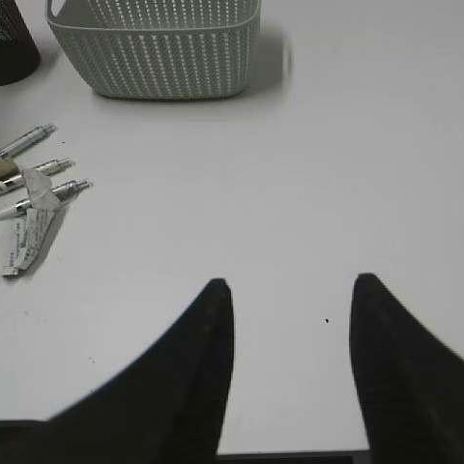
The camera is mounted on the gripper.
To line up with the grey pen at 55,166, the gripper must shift left.
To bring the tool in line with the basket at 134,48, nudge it left.
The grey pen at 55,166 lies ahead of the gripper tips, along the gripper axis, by 33.6 centimeters.
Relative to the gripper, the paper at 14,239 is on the left.
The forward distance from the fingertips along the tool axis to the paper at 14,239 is 26.4 centimeters.
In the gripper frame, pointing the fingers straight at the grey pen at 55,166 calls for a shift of 22.0 centimeters to the left and 7.3 centimeters down.
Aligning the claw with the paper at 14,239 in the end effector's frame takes 23.2 centimeters to the left and 11.3 centimeters down.
